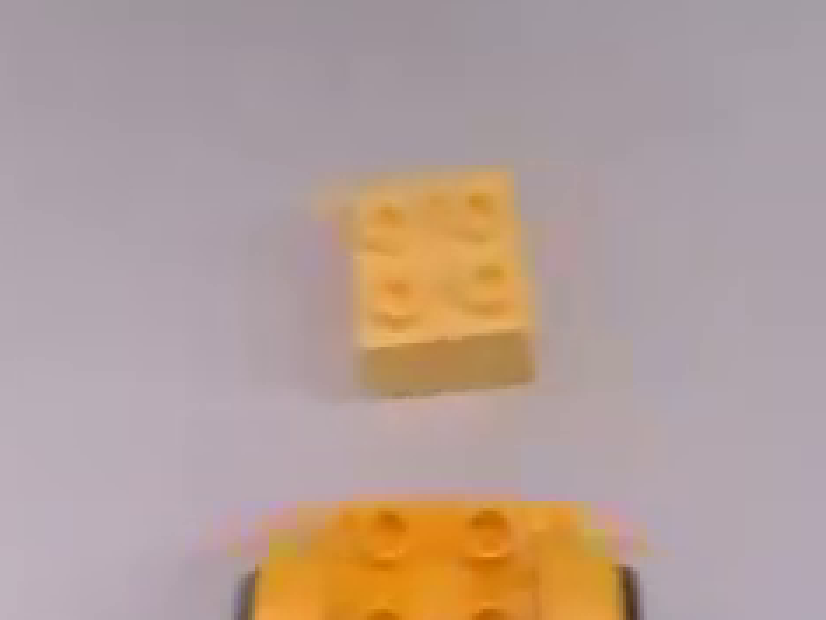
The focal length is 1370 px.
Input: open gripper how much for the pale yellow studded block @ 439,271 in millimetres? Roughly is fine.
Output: 31
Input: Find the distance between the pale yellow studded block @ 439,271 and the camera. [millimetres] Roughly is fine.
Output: 254
